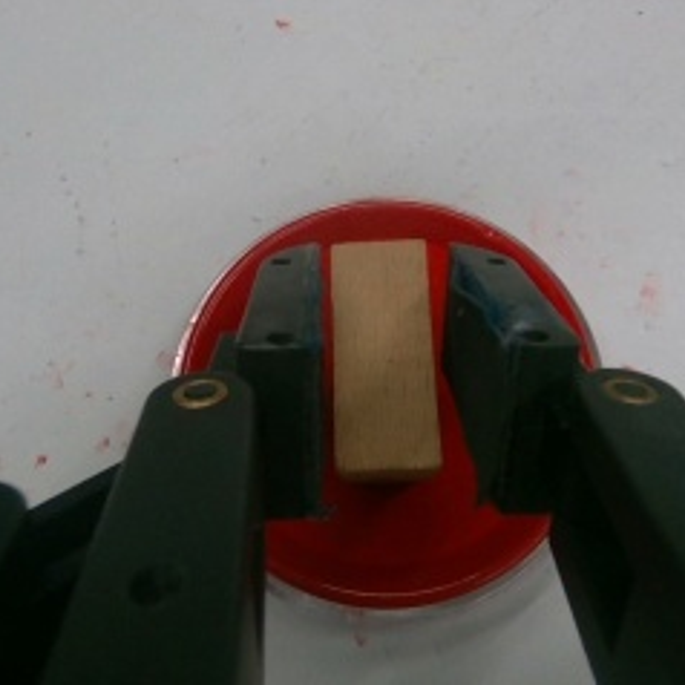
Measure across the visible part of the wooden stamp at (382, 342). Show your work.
Physical size: about 3.9 cm
Edges: (377, 243), (389, 482)
Size in the image = sqrt((389 - 377)^2 + (482 - 243)^2) = 239 px
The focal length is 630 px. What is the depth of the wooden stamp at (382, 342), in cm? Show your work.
Distance from the camera = focal length * physical size / size in the image = 630 * 3.9 / 239 = 10.3 cm
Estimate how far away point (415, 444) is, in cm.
9.6
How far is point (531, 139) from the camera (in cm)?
14.5
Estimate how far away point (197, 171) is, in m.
0.15
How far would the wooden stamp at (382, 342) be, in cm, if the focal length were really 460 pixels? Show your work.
Distance from the camera = focal length * physical size / size in the image = 460 * 3.9 / 239 = 7.5 cm
